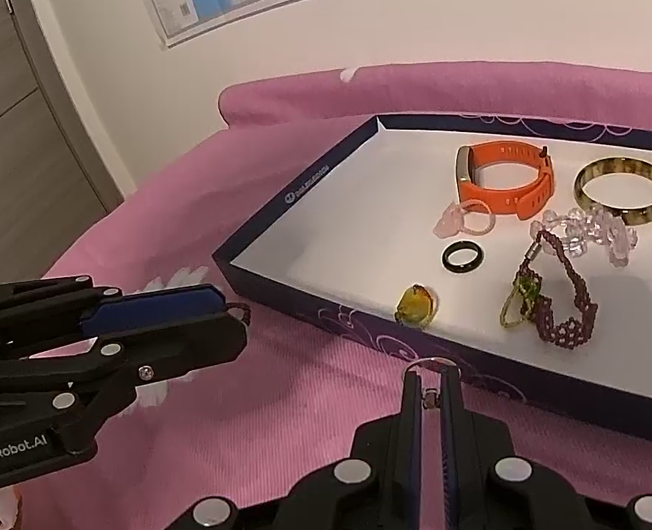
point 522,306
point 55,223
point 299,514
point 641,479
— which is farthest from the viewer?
point 55,223

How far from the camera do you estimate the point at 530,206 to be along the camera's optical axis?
23.2 cm

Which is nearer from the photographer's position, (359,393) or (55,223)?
(359,393)

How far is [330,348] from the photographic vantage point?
22.7cm

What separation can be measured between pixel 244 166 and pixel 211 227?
10.4 centimetres

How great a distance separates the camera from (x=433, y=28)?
1.220 ft

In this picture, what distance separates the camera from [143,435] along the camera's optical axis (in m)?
0.231

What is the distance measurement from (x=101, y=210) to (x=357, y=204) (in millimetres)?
1345

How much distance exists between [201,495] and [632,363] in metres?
0.202

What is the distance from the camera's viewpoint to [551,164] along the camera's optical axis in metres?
0.245

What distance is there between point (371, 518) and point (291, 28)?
542mm

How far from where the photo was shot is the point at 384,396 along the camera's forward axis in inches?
7.57

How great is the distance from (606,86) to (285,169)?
0.924 ft

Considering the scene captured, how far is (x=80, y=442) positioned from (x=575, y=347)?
18.5 cm

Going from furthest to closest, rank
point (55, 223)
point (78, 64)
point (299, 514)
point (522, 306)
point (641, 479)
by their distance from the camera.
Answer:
point (55, 223) → point (78, 64) → point (522, 306) → point (641, 479) → point (299, 514)

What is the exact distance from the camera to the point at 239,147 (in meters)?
0.506

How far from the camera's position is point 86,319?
0.533ft

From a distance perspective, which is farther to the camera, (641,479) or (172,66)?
(172,66)

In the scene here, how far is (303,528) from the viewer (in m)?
0.065

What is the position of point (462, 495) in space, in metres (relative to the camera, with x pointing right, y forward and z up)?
(0.023, 0.071, -0.042)

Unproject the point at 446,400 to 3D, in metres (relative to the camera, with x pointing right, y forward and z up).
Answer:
(0.028, 0.101, -0.033)

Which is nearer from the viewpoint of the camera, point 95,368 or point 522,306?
point 95,368

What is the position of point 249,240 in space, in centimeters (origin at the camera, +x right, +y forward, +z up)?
(-5.1, 29.5, 1.6)
